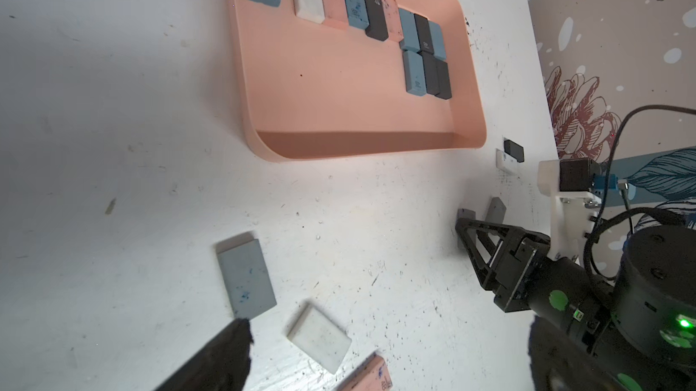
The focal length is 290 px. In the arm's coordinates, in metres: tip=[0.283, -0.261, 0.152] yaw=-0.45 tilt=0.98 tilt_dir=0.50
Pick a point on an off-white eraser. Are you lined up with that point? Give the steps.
Off-white eraser: pixel (319, 336)
Going straight down, the gripper lands at: (260, 294)
Gap right in the image ≈ 0.046 m
Gap up in the image ≈ -0.030 m
Image right, in the arm's axes = (cos(yaw), sin(yaw)) = (cos(-0.45), sin(-0.45)) = (0.900, -0.435)
Image up, in the arm's axes = (-sin(yaw), cos(yaw)) = (0.435, 0.900)
Move = gap right × image right + gap up × image up = 0.046 × (0.900, -0.435) + (-0.030) × (0.435, 0.900) = (0.028, -0.047) m
Goal = tip + move = (0.283, -0.261) + (0.028, -0.047) = (0.311, -0.308) m
Length of the move = √(0.028² + (-0.047)²) = 0.055 m
Lined up (within 0.02 m)? 0.055 ≥ 0.02, so no
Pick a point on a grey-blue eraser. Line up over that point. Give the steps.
Grey-blue eraser: pixel (246, 277)
Going straight down, the gripper lands at: (260, 294)
Gap right in the image ≈ -0.010 m
Gap up in the image ≈ 0.011 m
Image right, in the arm's axes = (cos(yaw), sin(yaw)) = (cos(-0.45), sin(-0.45)) = (0.900, -0.435)
Image up, in the arm's axes = (-sin(yaw), cos(yaw)) = (0.435, 0.900)
Move = gap right × image right + gap up × image up = -0.010 × (0.900, -0.435) + 0.011 × (0.435, 0.900) = (-0.004, 0.014) m
Goal = tip + move = (0.283, -0.261) + (-0.004, 0.014) = (0.279, -0.247) m
Length of the move = √((-0.004)² + 0.014²) = 0.015 m
Lined up to begin with (within 0.02 m)? 0.015 < 0.02, so yes
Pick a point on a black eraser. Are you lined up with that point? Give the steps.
Black eraser: pixel (513, 151)
Going straight down, the gripper lands at: (260, 294)
Gap right in the image ≈ 0.360 m
Gap up in the image ≈ 0.172 m
Image right, in the arm's axes = (cos(yaw), sin(yaw)) = (cos(-0.45), sin(-0.45)) = (0.900, -0.435)
Image up, in the arm's axes = (-sin(yaw), cos(yaw)) = (0.435, 0.900)
Move = gap right × image right + gap up × image up = 0.360 × (0.900, -0.435) + 0.172 × (0.435, 0.900) = (0.399, -0.002) m
Goal = tip + move = (0.283, -0.261) + (0.399, -0.002) = (0.682, -0.263) m
Length of the move = √(0.399² + (-0.002)²) = 0.399 m
Lined up (within 0.02 m)? 0.399 ≥ 0.02, so no
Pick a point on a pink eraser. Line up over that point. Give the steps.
Pink eraser: pixel (362, 389)
Going straight down, the gripper lands at: (260, 294)
Gap right in the image ≈ 0.085 m
Gap up in the image ≈ -0.071 m
Image right, in the arm's axes = (cos(yaw), sin(yaw)) = (cos(-0.45), sin(-0.45)) = (0.900, -0.435)
Image up, in the arm's axes = (-sin(yaw), cos(yaw)) = (0.435, 0.900)
Move = gap right × image right + gap up × image up = 0.085 × (0.900, -0.435) + (-0.071) × (0.435, 0.900) = (0.046, -0.101) m
Goal = tip + move = (0.283, -0.261) + (0.046, -0.101) = (0.329, -0.362) m
Length of the move = √(0.046² + (-0.101)²) = 0.111 m
Lined up to begin with (within 0.02 m)? 0.111 ≥ 0.02, so no
